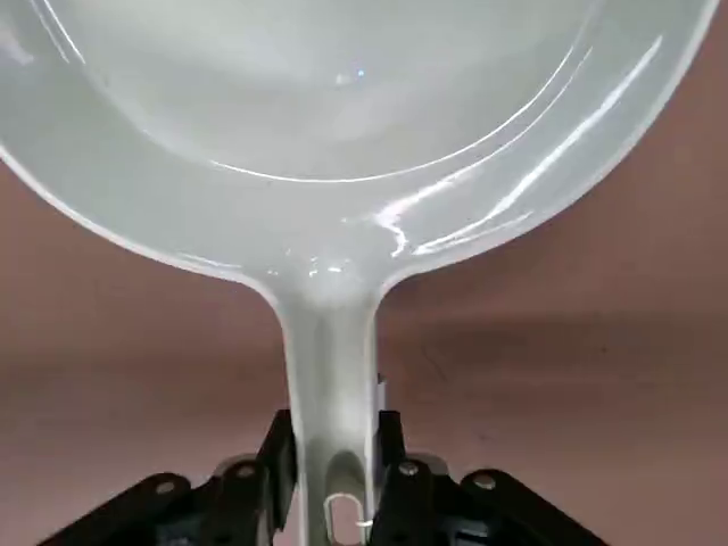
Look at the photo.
range to point (487, 222): 14.8 centimetres
point (292, 188) distance to camera: 17.9 centimetres
measured depth of point (586, 410): 29.7 centimetres
